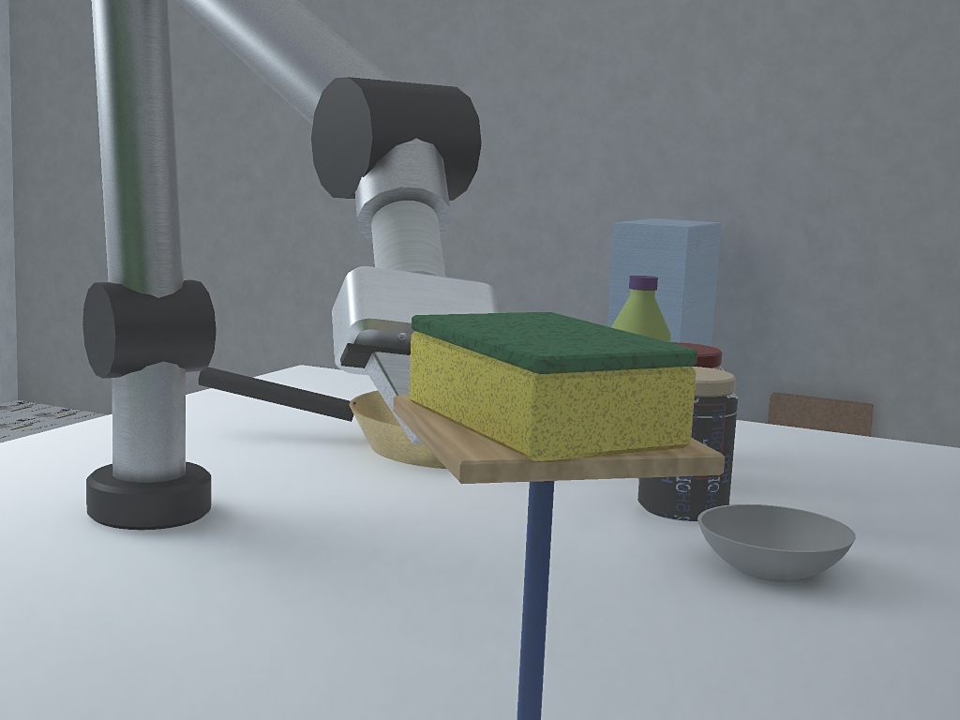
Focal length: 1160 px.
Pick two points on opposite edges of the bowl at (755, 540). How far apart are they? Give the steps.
True size ≈ 10.7 cm
Endpoints: (703, 534), (846, 552)
Size in pixels = √((846 - 703)² + (552 - 534)²) = 144 px
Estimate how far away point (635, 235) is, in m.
3.098
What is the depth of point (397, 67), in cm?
401.6
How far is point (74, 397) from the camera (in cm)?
483.6
